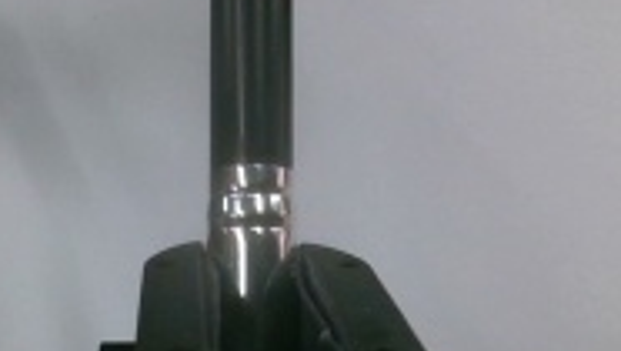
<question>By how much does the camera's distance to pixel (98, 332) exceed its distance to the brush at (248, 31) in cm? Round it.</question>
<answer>about 15 cm</answer>
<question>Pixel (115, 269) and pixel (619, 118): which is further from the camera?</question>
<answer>pixel (619, 118)</answer>
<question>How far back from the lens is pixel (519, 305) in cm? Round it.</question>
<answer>about 26 cm</answer>
